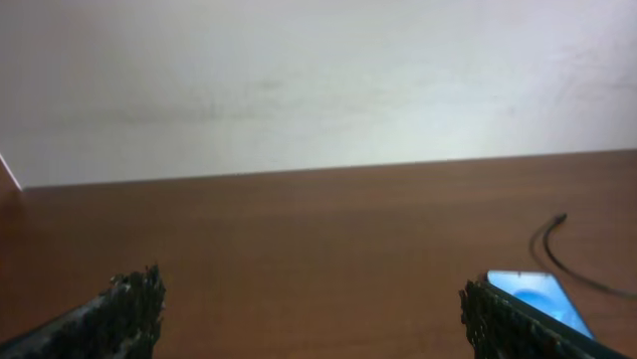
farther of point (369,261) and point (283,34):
point (283,34)
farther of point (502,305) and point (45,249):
point (45,249)
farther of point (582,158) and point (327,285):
point (582,158)
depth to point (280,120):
60.7 centimetres
